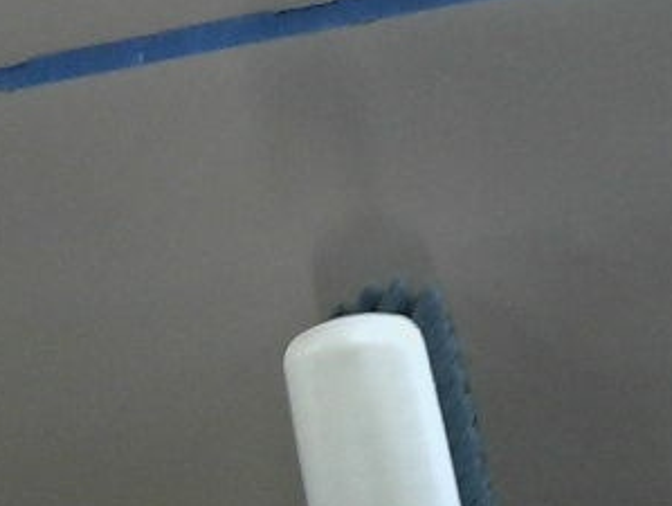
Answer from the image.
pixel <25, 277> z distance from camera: 374 mm
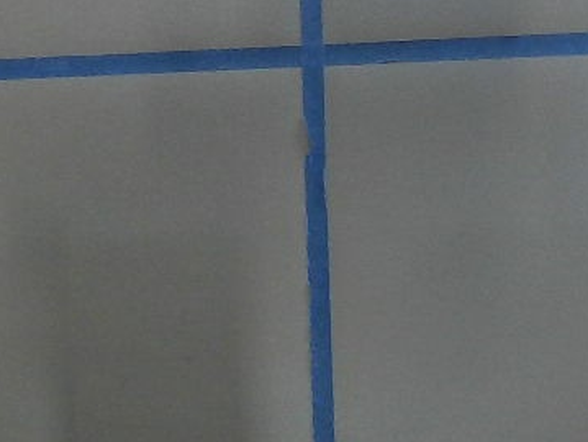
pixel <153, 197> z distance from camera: 354 mm
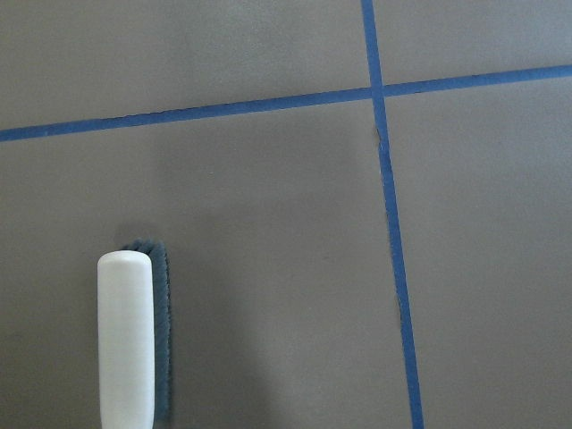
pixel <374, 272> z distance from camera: 361 mm
